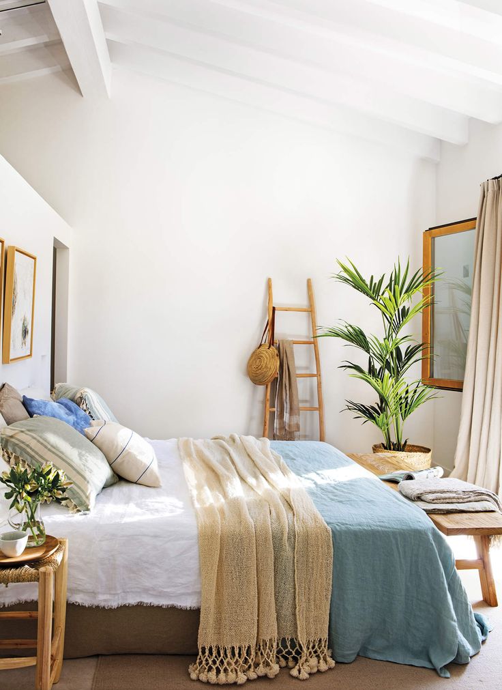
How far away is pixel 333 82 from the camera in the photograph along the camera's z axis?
4.31 m

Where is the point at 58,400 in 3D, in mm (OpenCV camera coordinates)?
(-1013, 295, 3059)

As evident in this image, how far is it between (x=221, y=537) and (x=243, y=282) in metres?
3.01

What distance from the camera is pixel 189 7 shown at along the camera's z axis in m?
3.48

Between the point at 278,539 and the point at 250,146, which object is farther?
the point at 250,146

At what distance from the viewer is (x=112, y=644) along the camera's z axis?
6.66 feet

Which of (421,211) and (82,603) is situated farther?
(421,211)

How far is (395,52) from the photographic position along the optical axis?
3629mm

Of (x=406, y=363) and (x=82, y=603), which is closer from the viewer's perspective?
(x=82, y=603)

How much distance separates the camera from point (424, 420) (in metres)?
5.08

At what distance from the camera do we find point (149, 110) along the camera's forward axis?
182 inches

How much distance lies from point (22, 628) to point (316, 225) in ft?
12.5

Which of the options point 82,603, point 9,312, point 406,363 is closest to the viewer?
point 82,603

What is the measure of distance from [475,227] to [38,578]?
4012 mm

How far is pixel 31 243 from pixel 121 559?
2011 mm

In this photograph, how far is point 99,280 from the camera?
4.59 metres

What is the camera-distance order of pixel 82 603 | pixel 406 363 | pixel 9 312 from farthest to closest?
pixel 406 363, pixel 9 312, pixel 82 603

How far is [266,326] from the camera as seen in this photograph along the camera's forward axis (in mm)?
4832

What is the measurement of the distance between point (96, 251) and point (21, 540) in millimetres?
3229

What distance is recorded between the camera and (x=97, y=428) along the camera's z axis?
8.41 ft

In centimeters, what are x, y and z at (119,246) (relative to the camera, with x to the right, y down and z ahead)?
(-105, -78, 462)

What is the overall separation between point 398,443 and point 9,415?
9.56 feet

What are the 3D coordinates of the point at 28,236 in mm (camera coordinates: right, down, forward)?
(-1237, -604, 3232)
